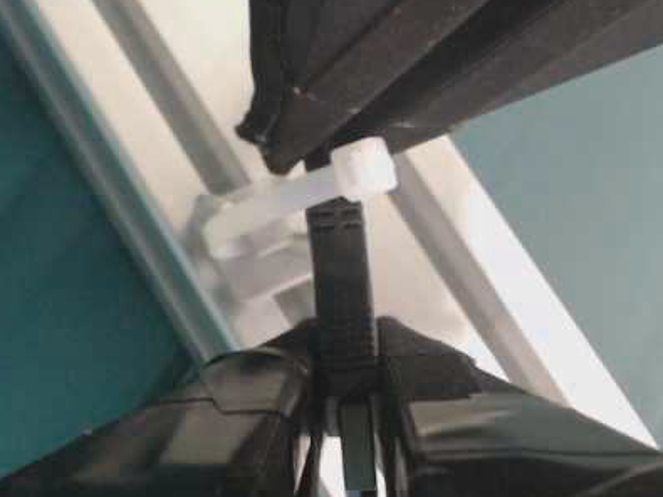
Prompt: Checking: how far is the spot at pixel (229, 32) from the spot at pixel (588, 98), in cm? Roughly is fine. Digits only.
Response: 9

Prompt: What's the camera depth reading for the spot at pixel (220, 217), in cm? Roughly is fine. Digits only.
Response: 16

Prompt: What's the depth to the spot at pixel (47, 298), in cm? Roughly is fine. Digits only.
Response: 20

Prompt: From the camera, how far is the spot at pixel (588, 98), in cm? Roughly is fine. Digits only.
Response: 24

